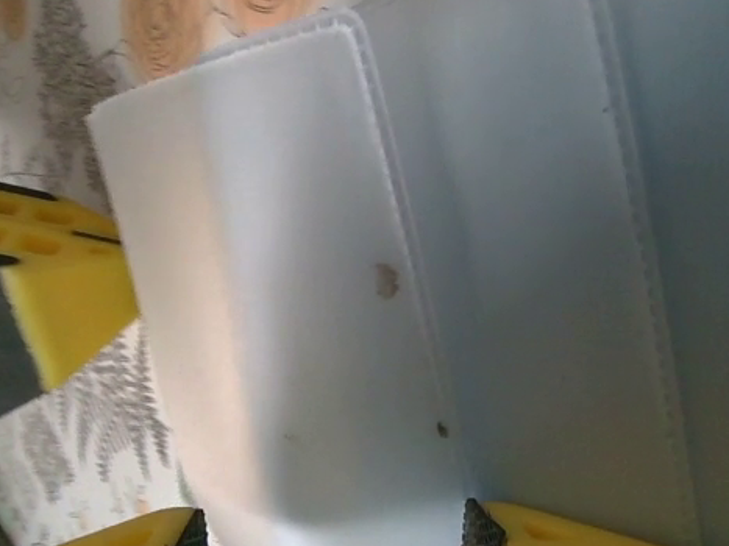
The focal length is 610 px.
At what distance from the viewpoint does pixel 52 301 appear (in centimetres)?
13.8

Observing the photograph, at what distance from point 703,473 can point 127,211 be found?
12.6cm

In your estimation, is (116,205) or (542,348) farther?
(116,205)

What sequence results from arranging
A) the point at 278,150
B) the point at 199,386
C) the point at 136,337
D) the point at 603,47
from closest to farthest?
the point at 603,47
the point at 278,150
the point at 199,386
the point at 136,337

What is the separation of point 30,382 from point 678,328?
0.138 metres

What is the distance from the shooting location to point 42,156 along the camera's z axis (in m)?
0.218

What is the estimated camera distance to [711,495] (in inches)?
3.02

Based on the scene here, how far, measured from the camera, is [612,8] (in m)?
0.075

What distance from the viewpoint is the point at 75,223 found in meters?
0.160

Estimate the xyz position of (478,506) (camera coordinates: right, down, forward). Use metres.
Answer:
(0.016, 0.033, 0.086)

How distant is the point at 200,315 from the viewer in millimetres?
131

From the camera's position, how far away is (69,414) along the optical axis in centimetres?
25.1

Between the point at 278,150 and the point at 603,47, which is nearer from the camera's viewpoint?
the point at 603,47

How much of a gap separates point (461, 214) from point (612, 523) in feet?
0.157

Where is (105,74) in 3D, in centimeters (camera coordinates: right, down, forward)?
(-7.4, -5.7, 17.1)

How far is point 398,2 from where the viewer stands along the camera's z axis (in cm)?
9.1

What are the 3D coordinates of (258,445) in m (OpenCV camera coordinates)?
(-0.022, 0.036, 0.125)

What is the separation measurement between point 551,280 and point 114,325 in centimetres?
11.5

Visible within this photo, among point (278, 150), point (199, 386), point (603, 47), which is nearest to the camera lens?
point (603, 47)

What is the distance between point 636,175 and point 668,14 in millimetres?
18

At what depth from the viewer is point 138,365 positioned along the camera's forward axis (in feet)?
0.631

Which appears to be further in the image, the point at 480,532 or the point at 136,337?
the point at 136,337

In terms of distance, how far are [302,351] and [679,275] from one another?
2.45 inches
